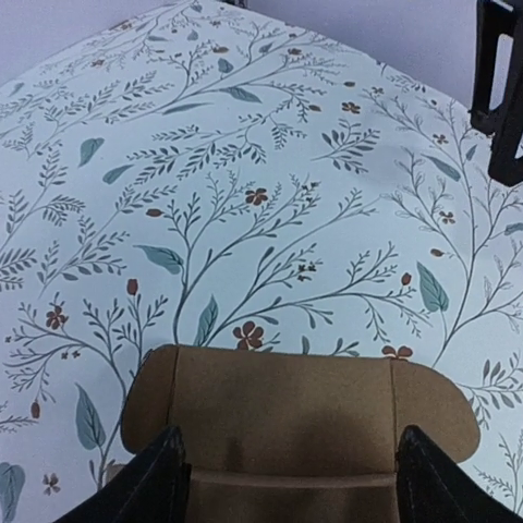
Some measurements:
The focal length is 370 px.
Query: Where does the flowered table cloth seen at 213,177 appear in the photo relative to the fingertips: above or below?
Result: The flowered table cloth seen at 213,177 appears above the fingertips in the photo.
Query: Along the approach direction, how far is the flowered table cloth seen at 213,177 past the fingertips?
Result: Something like 17.1 cm.
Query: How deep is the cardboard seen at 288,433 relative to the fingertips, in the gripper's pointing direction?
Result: I'd say 4.4 cm.
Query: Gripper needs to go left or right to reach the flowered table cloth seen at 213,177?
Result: I'd say left.
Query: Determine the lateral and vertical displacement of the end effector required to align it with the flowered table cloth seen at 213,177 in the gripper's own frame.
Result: It's 5.1 cm to the left and 3.5 cm up in the gripper's frame.
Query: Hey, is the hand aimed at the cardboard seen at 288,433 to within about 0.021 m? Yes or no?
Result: no
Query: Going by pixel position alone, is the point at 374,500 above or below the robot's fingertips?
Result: The point at 374,500 appears below the robot's fingertips in the image.
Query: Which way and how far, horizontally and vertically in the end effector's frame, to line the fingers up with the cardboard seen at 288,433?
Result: To center the cardboard seen at 288,433 on the tool axis, the gripper moves 0.2 cm to the left and 5.0 cm down.
